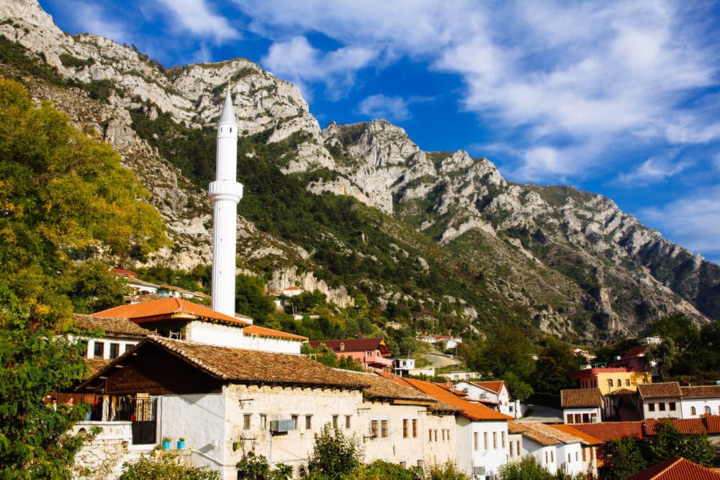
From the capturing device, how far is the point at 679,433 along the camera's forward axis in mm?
49719

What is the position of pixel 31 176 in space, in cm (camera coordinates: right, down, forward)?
(-1236, -238, 2358)

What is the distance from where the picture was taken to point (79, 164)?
25984mm

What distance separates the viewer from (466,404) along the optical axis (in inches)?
1606

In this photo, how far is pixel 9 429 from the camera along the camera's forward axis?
45.1ft

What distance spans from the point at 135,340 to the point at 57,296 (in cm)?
627

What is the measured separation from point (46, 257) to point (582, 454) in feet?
133

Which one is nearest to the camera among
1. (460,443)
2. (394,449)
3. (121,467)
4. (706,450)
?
(121,467)

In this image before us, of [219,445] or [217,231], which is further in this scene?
[217,231]

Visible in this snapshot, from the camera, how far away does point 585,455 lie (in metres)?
48.5

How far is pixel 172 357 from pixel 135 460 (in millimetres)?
3406

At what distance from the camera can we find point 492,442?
37.3 m

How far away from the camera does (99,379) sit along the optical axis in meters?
21.2

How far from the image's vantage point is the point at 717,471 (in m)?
32.3

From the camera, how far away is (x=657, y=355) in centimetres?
7844

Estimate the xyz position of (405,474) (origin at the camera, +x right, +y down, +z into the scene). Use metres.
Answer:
(1.84, 9.62, 25.70)

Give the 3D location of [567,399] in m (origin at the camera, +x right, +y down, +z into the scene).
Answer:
(22.61, 17.32, 68.25)

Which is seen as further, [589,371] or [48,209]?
[589,371]

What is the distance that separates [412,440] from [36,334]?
19.5 metres

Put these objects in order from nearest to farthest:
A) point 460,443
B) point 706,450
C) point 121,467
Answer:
point 121,467, point 460,443, point 706,450

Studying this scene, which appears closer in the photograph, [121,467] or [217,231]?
[121,467]

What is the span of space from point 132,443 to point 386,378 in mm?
18299

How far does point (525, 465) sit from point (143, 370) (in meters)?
25.1
